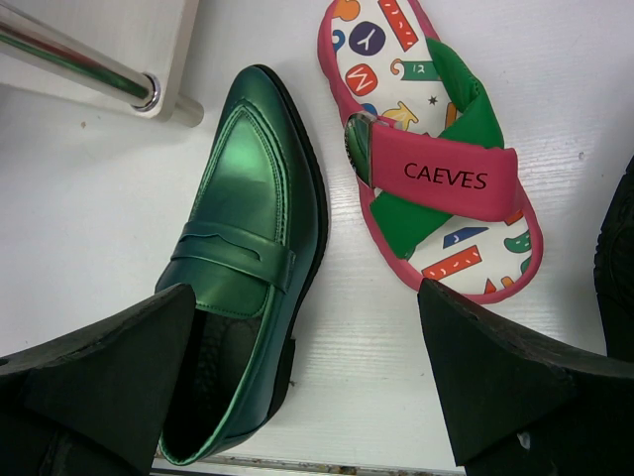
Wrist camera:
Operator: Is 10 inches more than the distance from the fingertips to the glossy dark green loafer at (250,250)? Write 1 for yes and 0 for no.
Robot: 1
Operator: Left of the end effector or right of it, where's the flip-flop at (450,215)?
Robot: Right
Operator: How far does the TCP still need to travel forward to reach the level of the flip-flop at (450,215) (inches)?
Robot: About 3.4 inches
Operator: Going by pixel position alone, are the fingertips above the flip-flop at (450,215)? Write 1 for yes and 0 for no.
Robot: 0
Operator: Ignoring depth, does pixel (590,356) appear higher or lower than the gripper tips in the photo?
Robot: Lower
